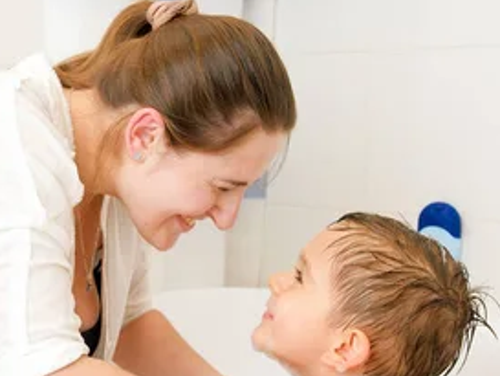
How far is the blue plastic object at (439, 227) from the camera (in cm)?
160.1
